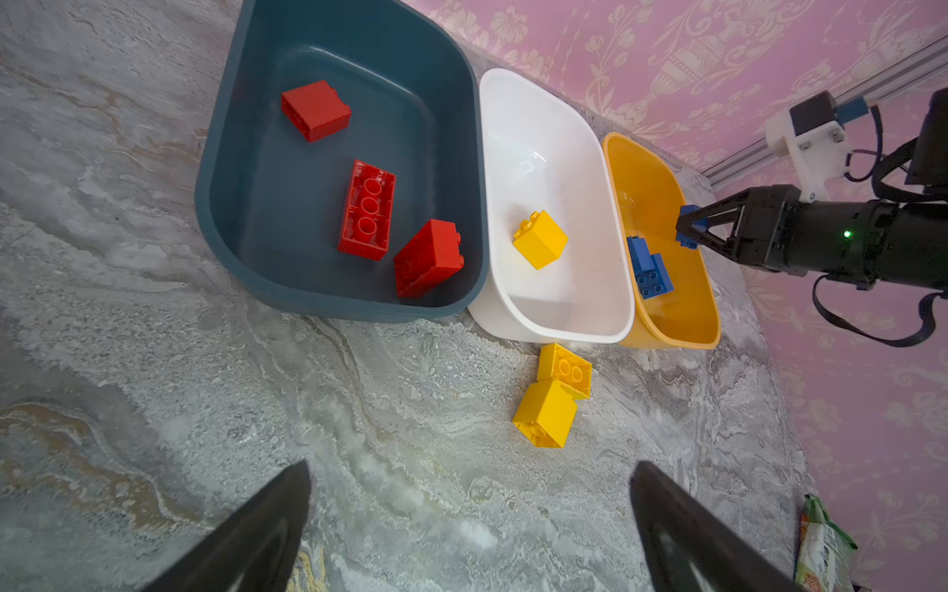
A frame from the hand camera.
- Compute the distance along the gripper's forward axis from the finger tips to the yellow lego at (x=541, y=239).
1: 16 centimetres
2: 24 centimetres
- 2
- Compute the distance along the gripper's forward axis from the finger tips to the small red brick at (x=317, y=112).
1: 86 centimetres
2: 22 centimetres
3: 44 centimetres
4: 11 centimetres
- 2
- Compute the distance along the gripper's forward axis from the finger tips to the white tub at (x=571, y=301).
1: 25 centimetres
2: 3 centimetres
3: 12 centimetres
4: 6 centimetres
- 1
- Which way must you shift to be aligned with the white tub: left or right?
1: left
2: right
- 2
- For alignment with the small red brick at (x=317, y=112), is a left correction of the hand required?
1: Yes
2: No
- 1
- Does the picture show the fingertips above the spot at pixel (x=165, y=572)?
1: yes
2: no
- 1
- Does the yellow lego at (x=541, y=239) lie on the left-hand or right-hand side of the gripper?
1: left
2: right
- 2
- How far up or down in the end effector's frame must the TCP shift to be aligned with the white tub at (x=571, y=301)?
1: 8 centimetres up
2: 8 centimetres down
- 2
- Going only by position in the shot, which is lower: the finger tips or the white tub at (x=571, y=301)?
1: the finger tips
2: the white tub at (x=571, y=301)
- 1
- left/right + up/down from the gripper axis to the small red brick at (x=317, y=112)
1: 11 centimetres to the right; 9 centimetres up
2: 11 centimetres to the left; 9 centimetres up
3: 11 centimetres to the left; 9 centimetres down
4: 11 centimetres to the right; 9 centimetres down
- 2
